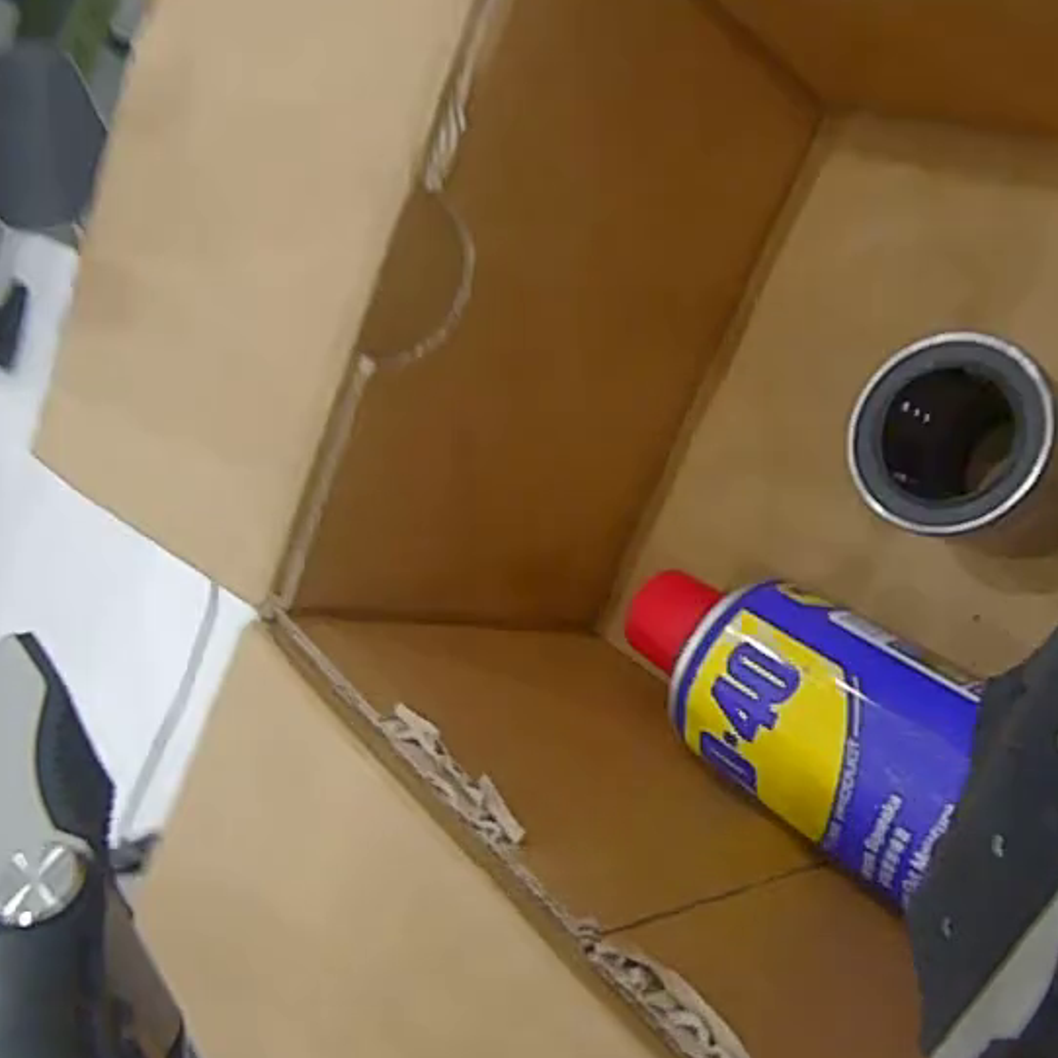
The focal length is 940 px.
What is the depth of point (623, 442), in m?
0.323
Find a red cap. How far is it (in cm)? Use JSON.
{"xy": [670, 606], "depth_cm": 30.0}
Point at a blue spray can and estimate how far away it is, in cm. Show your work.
Position in the image: (799, 697)
Endpoints: (745, 792), (848, 612)
Size in the image = sqrt((848 - 745)**2 + (792 - 612)**2) = 207 px
Actual size ~ 5.8 cm
Depth = focal length * actual size / size in the image = 940 * 5.8 / 207 = 26.3 cm
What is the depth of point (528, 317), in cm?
27.6
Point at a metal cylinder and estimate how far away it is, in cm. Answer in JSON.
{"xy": [965, 440], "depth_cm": 25.3}
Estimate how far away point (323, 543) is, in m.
0.272
